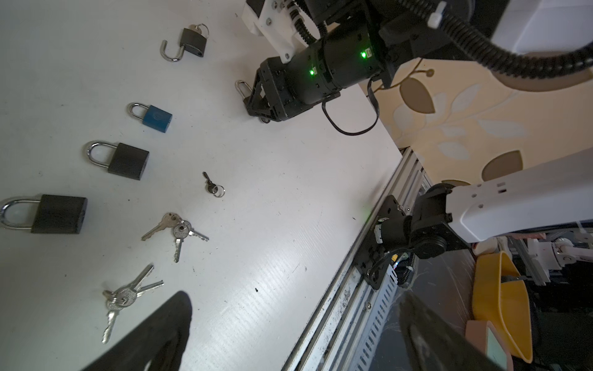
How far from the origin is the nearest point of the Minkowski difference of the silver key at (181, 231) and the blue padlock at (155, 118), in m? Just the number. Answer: 0.10
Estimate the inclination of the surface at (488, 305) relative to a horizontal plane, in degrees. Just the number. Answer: 76
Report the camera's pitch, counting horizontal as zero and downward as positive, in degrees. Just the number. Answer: 53
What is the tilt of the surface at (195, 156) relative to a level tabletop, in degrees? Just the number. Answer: 0
